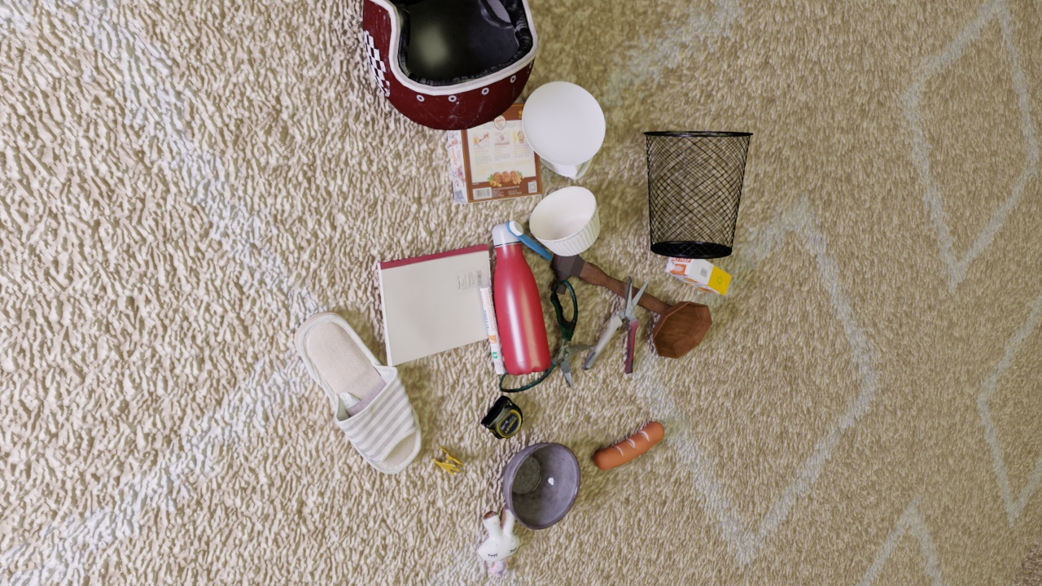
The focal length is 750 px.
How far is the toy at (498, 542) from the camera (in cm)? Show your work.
Edge pixels: (504, 508), (493, 576)
Real size across the line of sight ~ 11.4 cm
Size in pixels = sqrt((504 - 493)**2 + (576 - 508)**2) = 69 px
Depth = focal length * real size / size in pixels = 750 * 11.4 / 69 = 123.9 cm
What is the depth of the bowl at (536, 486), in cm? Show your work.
Edge pixels: (541, 442), (541, 529)
Real size across the line of sight ~ 14.4 cm
Size in pixels = 529 - 442 = 87 px
Depth = focal length * real size / size in pixels = 750 * 14.4 / 87 = 124.1 cm
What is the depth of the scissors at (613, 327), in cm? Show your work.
Edge pixels: (645, 282), (629, 374)
Real size across the line of sight ~ 16.6 cm
Size in pixels = sqrt((645 - 629)**2 + (374 - 282)**2) = 93 px
Depth = focal length * real size / size in pixels = 750 * 16.6 / 93 = 133.9 cm
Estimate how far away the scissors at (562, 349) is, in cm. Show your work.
Edge pixels: (567, 279), (504, 392)
Real size across the line of sight ~ 21.7 cm
Size in pixels = sqrt((567 - 504)**2 + (392 - 279)**2) = 129 px
Depth = focal length * real size / size in pixels = 750 * 21.7 / 129 = 126.2 cm
